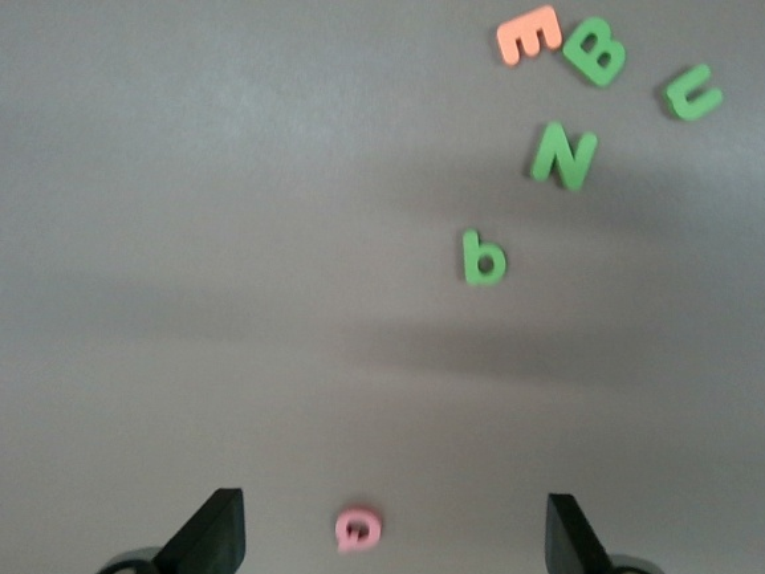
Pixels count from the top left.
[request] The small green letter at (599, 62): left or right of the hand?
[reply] To center on the small green letter at (599, 62), the arm must translate right.
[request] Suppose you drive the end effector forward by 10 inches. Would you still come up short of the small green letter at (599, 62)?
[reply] no
